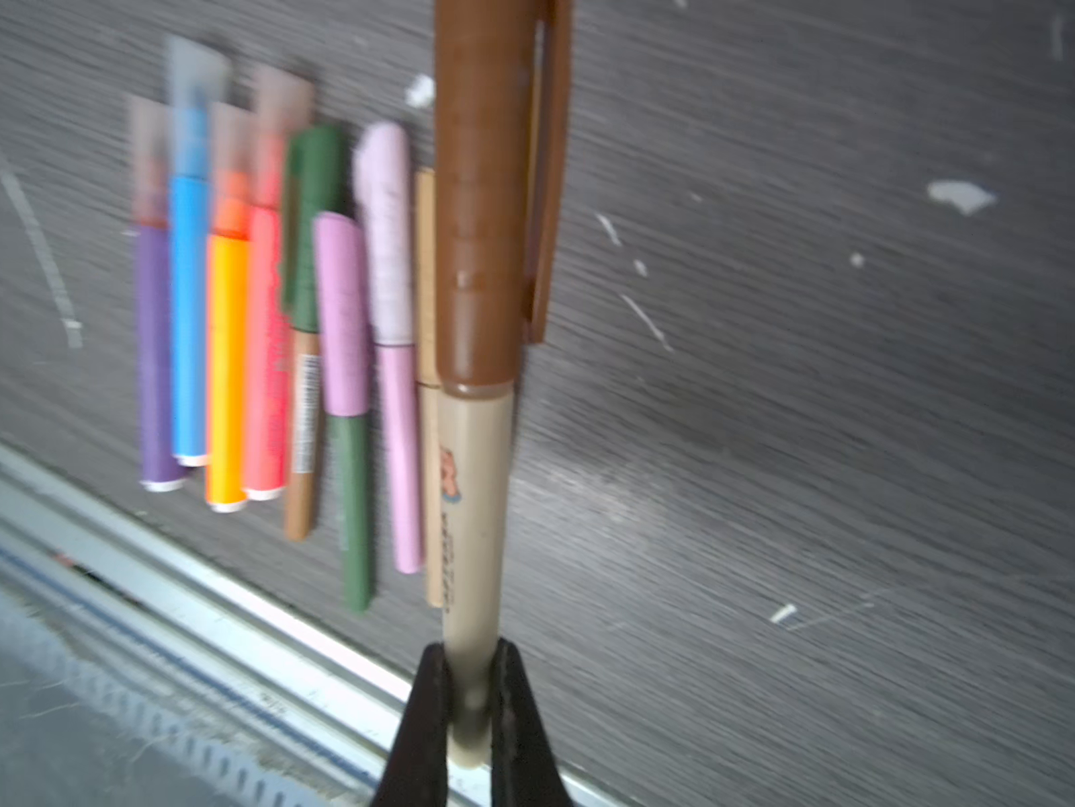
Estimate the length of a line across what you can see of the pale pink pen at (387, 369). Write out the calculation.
True size ≈ 12.9 cm
Opposite edges: (380, 122), (392, 532)
Size in pixels = √((392 − 380)² + (532 − 122)²) = 410 px
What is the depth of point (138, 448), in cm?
20.1
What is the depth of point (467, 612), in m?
0.08
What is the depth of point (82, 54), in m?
0.16
